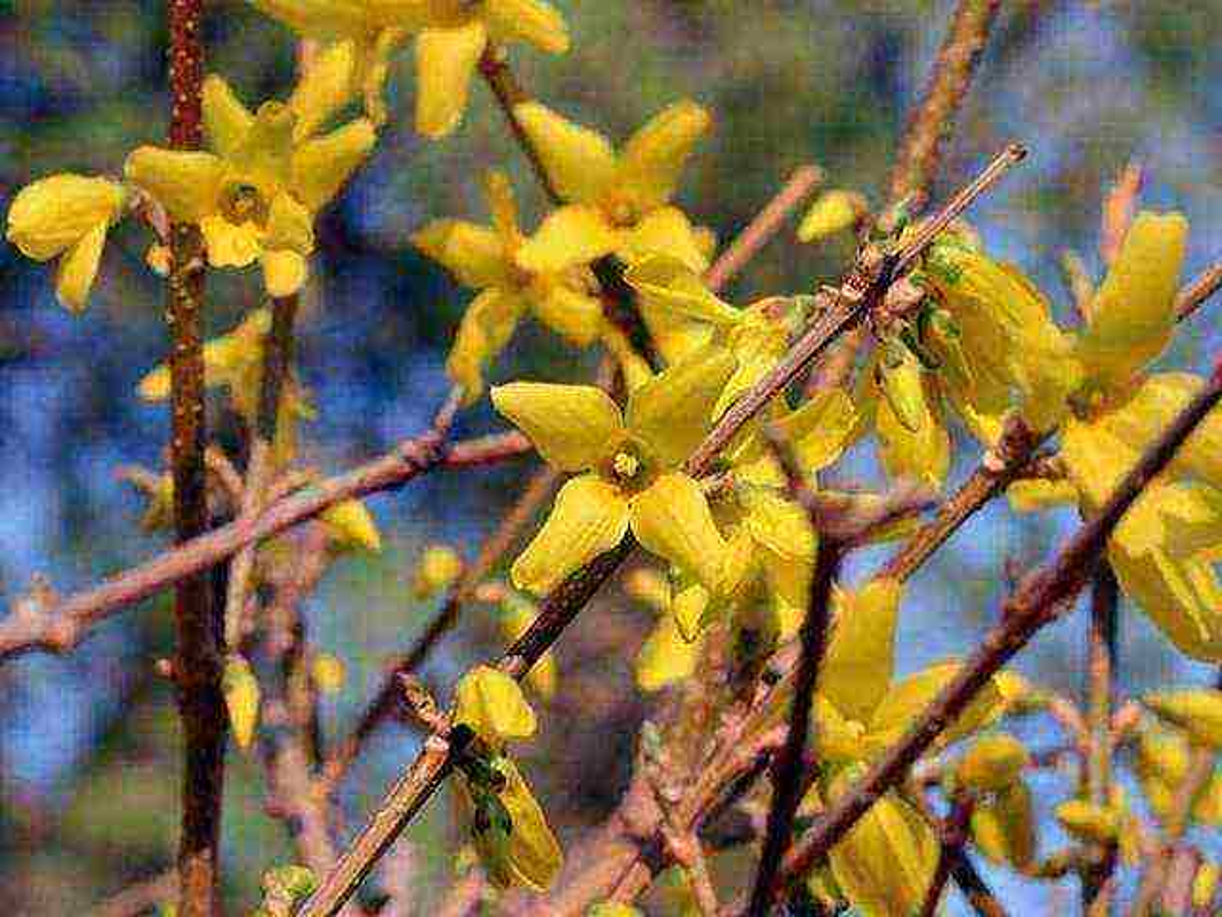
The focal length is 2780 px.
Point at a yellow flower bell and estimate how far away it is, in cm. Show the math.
Location: (621, 470)
Opposite edges: (539, 593), (707, 352)
Span in pixels = sqrt((707 - 539)^2 + (593 - 352)^2) = 294 px
True span: about 2.9 cm
Distance from the camera = focal length * true span / span in pixels = 2780 * 2.9 / 294 = 27.4 cm
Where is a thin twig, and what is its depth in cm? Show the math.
Location: (764, 226)
Opposite edges: (709, 287), (818, 167)
Span in pixels = sqrt((818 - 709)^2 + (287 - 167)^2) = 162 px
True span: about 2.3 cm
Distance from the camera = focal length * true span / span in pixels = 2780 * 2.3 / 162 = 39.5 cm
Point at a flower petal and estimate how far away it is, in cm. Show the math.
Location: (564, 421)
Opposite edges: (493, 394), (619, 442)
Span in pixels = sqrt((619 - 493)^2 + (442 - 394)^2) = 135 px
True span: about 1.4 cm
Distance from the camera = focal length * true span / span in pixels = 2780 * 1.4 / 135 = 28.8 cm
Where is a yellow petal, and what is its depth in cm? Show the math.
Location: (1137, 300)
Opposite edges: (1104, 384), (1169, 214)
Span in pixels = sqrt((1169 - 1104)^2 + (384 - 214)^2) = 182 px
True span: about 1.8 cm
Distance from the camera = focal length * true span / span in pixels = 2780 * 1.8 / 182 = 27.5 cm
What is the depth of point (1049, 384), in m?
0.268
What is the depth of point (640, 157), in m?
0.380
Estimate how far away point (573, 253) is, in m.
0.360
